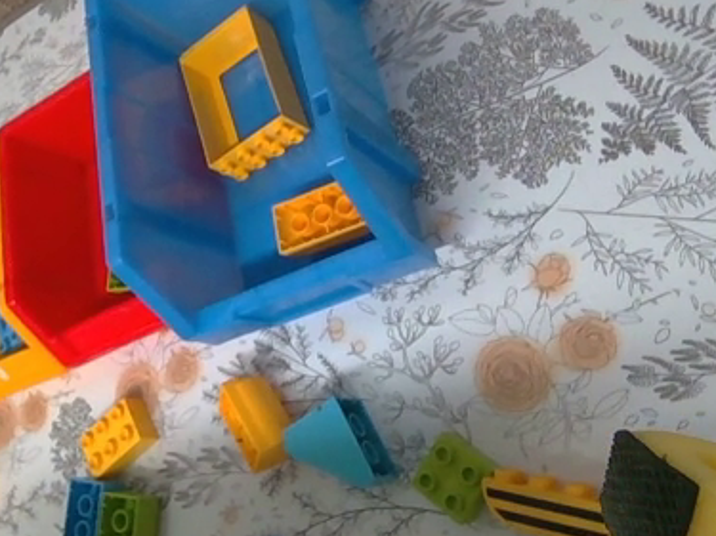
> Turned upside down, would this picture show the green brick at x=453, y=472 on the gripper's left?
yes
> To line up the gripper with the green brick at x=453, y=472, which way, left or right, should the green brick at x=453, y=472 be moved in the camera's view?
left
